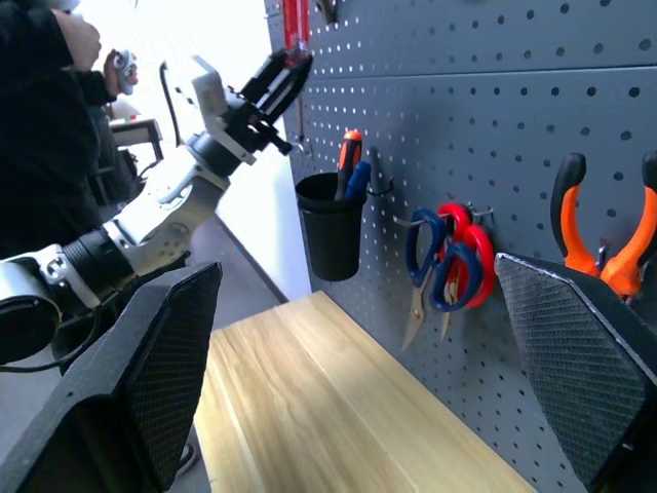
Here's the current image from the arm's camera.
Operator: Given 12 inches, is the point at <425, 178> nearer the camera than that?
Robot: No
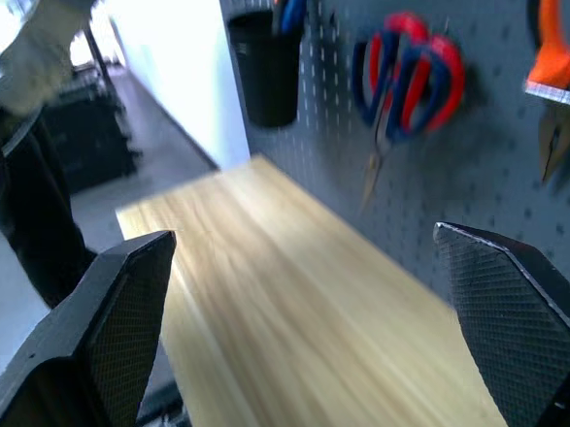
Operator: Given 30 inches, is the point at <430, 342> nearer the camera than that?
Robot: Yes
